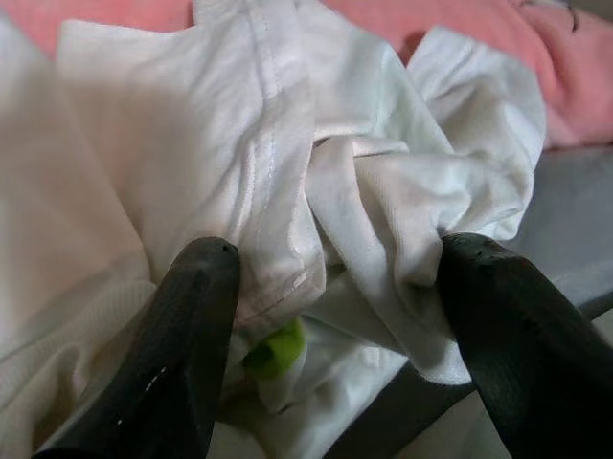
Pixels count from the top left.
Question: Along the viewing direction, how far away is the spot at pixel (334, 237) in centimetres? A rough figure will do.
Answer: 9

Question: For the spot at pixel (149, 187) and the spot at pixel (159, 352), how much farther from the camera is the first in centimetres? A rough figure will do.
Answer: 5

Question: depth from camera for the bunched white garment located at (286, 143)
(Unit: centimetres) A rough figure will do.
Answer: 10

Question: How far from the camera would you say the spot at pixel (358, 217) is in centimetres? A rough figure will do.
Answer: 9

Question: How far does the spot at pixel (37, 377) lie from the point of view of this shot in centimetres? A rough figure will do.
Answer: 8

